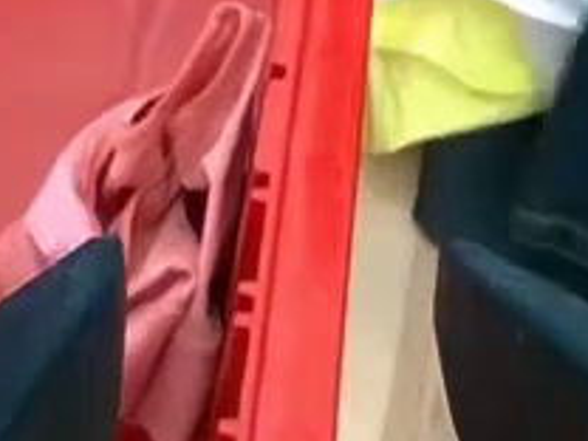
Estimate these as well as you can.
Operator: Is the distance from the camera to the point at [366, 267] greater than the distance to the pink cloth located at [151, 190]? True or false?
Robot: True
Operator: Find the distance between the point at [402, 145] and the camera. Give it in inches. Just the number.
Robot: 16.7
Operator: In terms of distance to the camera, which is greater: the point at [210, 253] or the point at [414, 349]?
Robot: point at [414, 349]
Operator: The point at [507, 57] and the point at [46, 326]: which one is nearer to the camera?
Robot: point at [46, 326]
